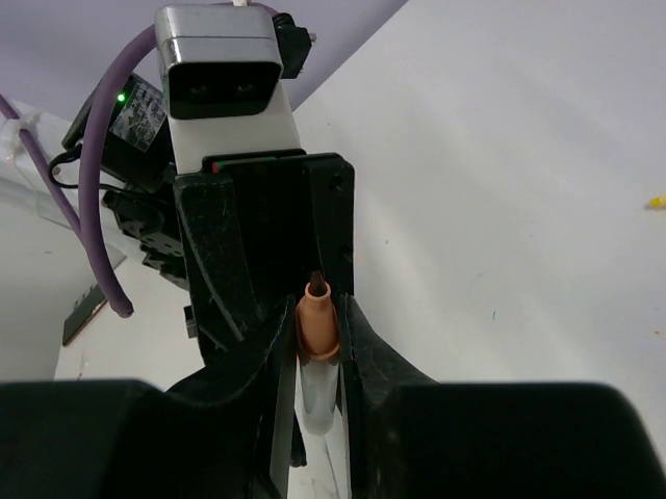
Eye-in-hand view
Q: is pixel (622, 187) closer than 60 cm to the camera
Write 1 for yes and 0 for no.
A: 1
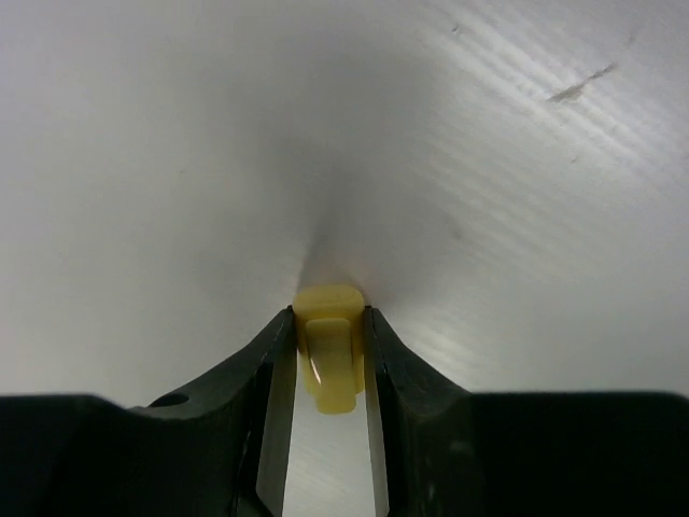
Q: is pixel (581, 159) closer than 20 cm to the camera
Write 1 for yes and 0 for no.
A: 1
